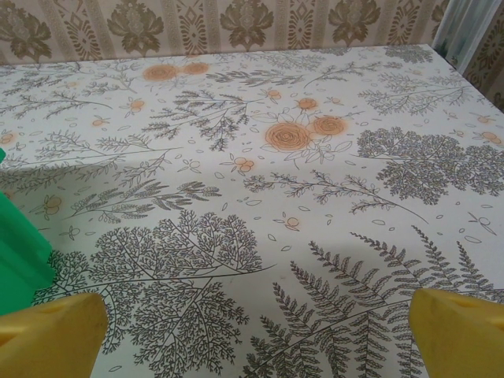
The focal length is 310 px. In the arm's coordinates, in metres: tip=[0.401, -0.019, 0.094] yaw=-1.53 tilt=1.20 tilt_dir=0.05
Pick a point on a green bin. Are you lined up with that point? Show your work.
Green bin: at (19, 244)
Where the gripper would land, going straight down: (260, 373)
Error right in the picture ≈ -0.120 m
Error up in the picture ≈ 0.048 m
Picture right, in the arm's axes = (cos(yaw), sin(yaw)) = (cos(-1.53), sin(-1.53)) = (0.041, -0.999)
Picture up, in the arm's axes = (-sin(yaw), cos(yaw)) = (0.999, 0.041)
Move = error right * picture right + error up * picture up = -0.120 * (0.041, -0.999) + 0.048 * (0.999, 0.041) = (0.043, 0.122) m
New position = tip + move = (0.401, -0.019) + (0.043, 0.122) = (0.444, 0.103) m
Distance to move = sqrt(0.043^2 + 0.122^2) = 0.129 m
Lined up (within 0.02 m)? 0.129 >= 0.02, so no
